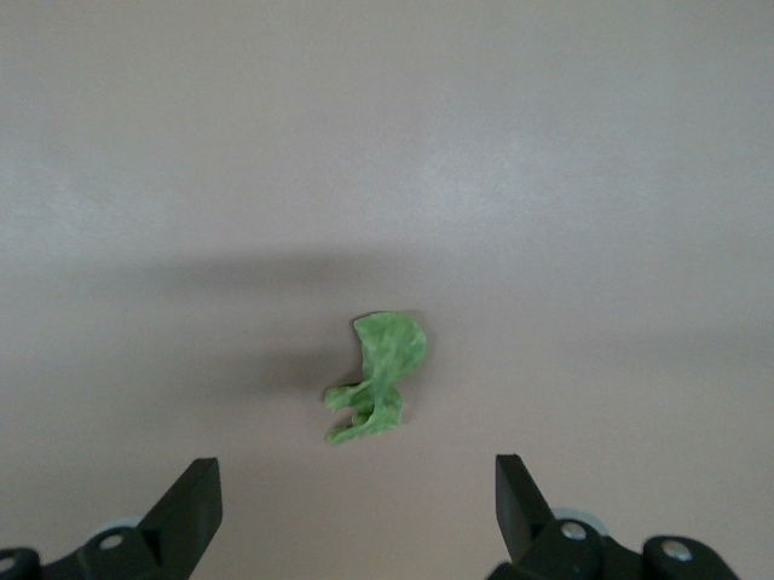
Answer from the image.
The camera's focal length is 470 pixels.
In 3D, how far are the fingertips from the lettuce? -> 9.0 in
